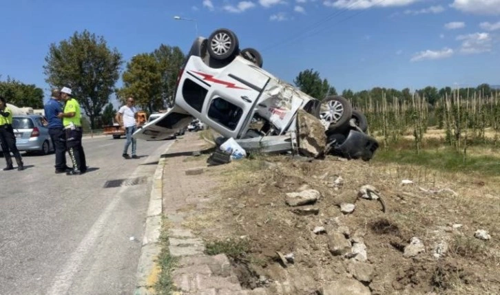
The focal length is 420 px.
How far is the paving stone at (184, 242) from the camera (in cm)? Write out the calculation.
Opposite edges: (168, 241), (203, 242)
Actual size ≈ 35.8 cm
Size in pixels = √((203 − 168)² + (242 − 241)²) = 35 px
Depth = focal length × actual size ÷ size in pixels = 420 × 35.8 ÷ 35 = 429.6 cm
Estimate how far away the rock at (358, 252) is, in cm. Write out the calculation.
Opposite edges: (360, 241), (360, 261)
Actual size ≈ 21.2 cm
Size in pixels = 261 − 241 = 20 px
Depth = focal length × actual size ÷ size in pixels = 420 × 21.2 ÷ 20 = 445.2 cm
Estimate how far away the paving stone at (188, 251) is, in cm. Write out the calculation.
Opposite edges: (169, 250), (204, 250)
Actual size ≈ 34.3 cm
Size in pixels = 204 − 169 = 35 px
Depth = focal length × actual size ÷ size in pixels = 420 × 34.3 ÷ 35 = 411.6 cm
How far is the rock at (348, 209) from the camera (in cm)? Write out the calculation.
Opposite edges: (339, 208), (355, 208)
Actual size ≈ 18.9 cm
Size in pixels = 355 − 339 = 16 px
Depth = focal length × actual size ÷ size in pixels = 420 × 18.9 ÷ 16 = 496.1 cm
